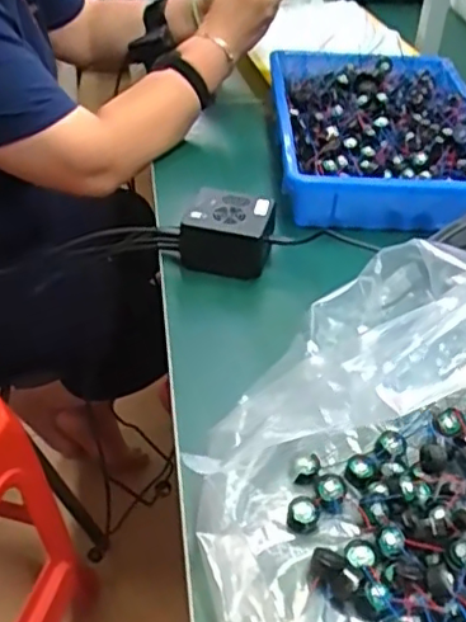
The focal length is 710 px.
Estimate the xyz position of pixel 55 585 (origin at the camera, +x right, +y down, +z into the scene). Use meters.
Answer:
(-0.267, 0.413, 1.049)

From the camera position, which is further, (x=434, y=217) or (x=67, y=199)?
(x=67, y=199)

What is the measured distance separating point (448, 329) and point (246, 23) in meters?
0.659

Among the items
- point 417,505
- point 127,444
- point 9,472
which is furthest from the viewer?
point 127,444

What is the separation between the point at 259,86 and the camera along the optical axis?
3.597 feet

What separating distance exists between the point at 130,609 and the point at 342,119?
89.2cm

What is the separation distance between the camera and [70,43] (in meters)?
1.262

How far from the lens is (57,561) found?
3.529ft

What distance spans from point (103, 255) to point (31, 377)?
0.398 m

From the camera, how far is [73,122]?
832mm

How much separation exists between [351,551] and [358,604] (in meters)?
0.031

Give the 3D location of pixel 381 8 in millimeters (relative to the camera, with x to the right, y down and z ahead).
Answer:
(314, -638, 1519)

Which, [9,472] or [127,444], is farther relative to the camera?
[127,444]

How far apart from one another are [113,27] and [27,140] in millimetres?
516

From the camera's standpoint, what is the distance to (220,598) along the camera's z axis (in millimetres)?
389

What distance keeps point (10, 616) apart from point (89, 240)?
0.699m

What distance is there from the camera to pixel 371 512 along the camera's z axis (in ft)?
1.461

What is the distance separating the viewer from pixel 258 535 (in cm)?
43.3

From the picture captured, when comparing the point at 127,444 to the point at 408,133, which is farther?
the point at 127,444

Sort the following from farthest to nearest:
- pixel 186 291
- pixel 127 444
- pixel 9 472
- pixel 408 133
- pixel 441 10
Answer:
pixel 127 444
pixel 441 10
pixel 9 472
pixel 408 133
pixel 186 291

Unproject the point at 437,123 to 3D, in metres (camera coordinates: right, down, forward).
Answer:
(0.242, -0.221, 0.844)

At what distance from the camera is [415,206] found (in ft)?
2.439

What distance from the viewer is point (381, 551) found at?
0.428m
